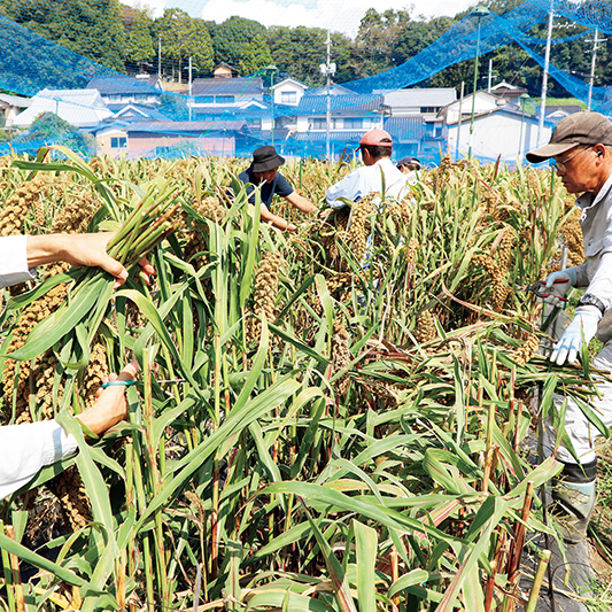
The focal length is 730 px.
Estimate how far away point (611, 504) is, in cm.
341.0
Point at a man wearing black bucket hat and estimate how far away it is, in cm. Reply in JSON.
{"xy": [271, 186], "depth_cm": 481.2}
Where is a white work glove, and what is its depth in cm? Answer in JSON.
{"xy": [576, 334], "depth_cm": 252.4}
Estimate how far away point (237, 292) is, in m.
2.027
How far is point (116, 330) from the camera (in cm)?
195.6
